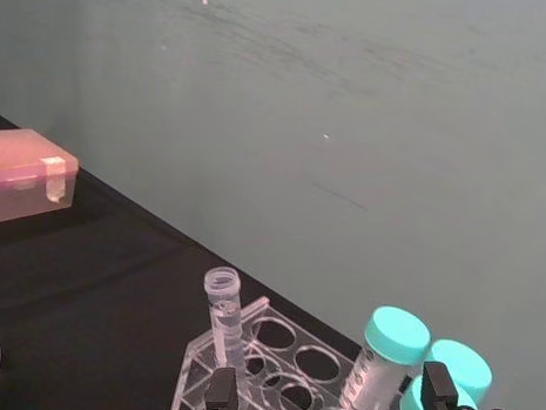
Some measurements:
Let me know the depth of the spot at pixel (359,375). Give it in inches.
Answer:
10.1 inches.
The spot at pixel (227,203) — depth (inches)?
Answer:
37.0 inches.
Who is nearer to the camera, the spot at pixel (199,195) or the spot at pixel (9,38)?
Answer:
The spot at pixel (199,195).
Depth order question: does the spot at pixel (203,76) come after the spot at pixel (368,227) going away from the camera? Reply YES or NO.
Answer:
YES.
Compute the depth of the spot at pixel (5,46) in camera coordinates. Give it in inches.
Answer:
48.0 inches.
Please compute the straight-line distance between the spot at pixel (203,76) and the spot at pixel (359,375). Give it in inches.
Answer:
29.4 inches.
